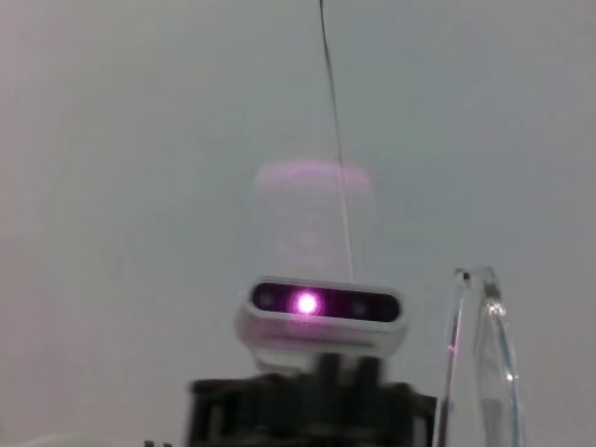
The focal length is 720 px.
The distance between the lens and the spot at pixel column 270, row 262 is 816 mm.
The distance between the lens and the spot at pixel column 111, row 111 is 845 mm.
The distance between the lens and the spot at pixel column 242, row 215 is 824 mm.
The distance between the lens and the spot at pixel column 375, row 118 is 833 mm.
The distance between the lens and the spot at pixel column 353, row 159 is 828 mm.
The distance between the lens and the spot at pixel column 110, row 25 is 856 mm.
